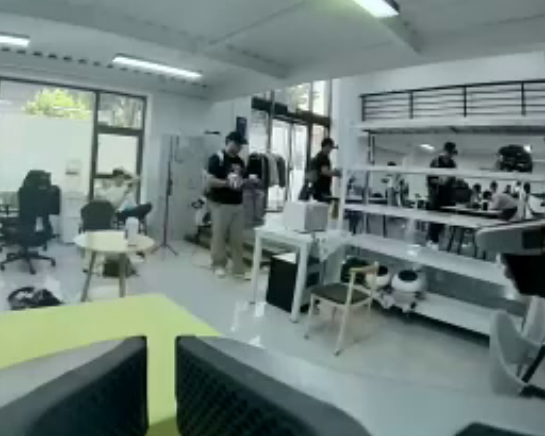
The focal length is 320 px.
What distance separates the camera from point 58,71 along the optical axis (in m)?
5.325

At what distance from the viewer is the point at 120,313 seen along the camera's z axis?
130.5 cm

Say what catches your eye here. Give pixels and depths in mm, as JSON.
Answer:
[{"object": "tablecloth", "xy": [52, 337], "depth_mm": 976}]

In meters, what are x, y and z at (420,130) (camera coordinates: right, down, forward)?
(2.284, -1.261, 4.979)

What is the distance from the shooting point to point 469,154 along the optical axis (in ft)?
18.315

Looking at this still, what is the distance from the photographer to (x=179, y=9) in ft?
12.377

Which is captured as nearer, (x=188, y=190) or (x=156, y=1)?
(x=156, y=1)

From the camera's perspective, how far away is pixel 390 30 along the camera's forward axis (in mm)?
4032

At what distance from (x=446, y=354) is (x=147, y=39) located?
5588 mm

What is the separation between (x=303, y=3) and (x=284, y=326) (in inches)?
155.71

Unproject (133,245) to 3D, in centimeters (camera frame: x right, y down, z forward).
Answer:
(-123.9, 27.2, 278.2)

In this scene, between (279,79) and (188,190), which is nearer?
(279,79)

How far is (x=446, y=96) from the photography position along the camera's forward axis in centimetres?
994.6

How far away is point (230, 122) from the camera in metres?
8.691

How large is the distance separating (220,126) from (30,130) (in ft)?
15.801

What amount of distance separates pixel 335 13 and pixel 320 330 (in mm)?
3990

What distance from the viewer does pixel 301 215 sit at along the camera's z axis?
4245 millimetres

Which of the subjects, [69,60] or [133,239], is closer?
[133,239]
